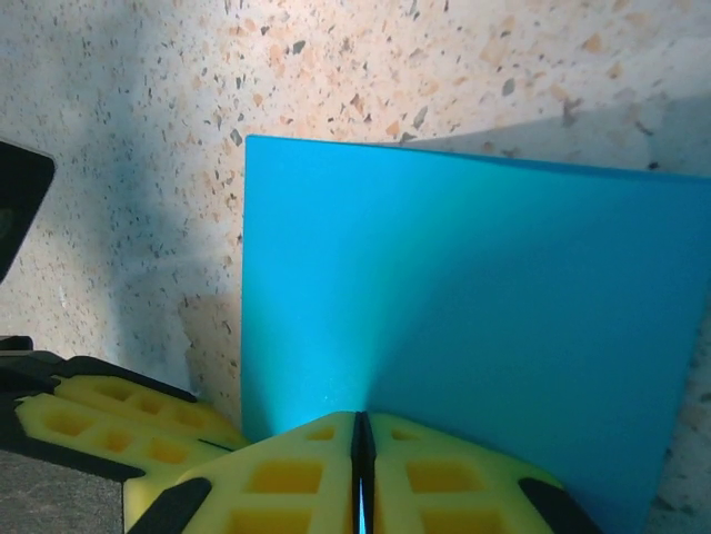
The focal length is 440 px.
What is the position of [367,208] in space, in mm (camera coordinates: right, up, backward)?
(2, 12, -83)

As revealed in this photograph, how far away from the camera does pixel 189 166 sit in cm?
12.2

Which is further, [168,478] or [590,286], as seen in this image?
[168,478]

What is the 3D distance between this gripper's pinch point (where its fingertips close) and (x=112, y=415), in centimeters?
6.5

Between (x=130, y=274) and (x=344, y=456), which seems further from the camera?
(x=130, y=274)

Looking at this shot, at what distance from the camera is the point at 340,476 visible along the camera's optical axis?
0.06 meters

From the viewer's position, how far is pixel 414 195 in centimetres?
7.6

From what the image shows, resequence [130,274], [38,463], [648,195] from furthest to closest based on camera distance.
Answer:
[130,274], [38,463], [648,195]

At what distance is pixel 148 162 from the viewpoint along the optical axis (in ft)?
0.45

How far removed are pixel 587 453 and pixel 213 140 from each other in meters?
0.11

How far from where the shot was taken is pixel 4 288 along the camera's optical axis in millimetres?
289

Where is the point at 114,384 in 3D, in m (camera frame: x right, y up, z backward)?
(-0.070, -0.033, -0.126)

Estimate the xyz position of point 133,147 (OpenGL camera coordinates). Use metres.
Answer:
(-0.073, 0.041, -0.142)

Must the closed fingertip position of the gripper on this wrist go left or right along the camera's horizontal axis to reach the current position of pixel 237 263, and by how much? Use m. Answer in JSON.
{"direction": "left", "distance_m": 0.033}

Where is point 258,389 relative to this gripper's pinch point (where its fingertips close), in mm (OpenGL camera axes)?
(-28, 3, -24)

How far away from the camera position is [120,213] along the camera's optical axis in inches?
6.13

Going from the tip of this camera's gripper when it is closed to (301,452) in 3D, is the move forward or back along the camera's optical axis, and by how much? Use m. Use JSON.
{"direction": "back", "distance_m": 0.022}

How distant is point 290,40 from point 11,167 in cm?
7.6

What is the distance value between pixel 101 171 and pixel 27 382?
0.273 ft

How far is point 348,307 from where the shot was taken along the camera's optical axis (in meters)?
0.09

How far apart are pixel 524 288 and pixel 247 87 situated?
0.254ft

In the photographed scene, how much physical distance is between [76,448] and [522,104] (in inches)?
4.26

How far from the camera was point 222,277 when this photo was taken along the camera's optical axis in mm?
121

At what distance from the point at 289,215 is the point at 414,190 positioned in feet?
0.11

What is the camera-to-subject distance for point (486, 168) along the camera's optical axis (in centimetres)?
6.6

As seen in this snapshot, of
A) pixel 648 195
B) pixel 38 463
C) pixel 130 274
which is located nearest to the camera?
pixel 648 195

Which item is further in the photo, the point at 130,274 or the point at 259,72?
the point at 130,274
